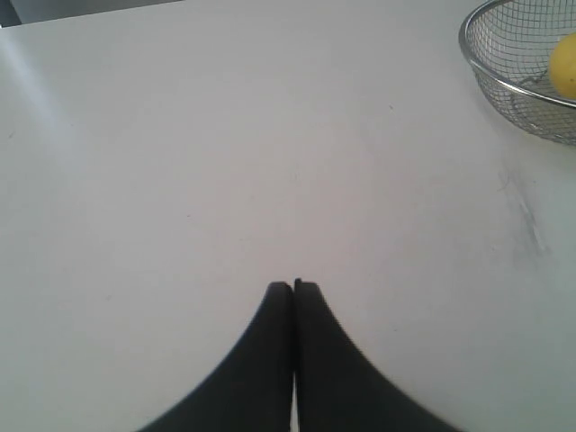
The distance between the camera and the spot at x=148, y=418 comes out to 0.219 m.
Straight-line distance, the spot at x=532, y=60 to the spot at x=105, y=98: 0.412 m.
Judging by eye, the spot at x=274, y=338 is 0.086 m from the camera.
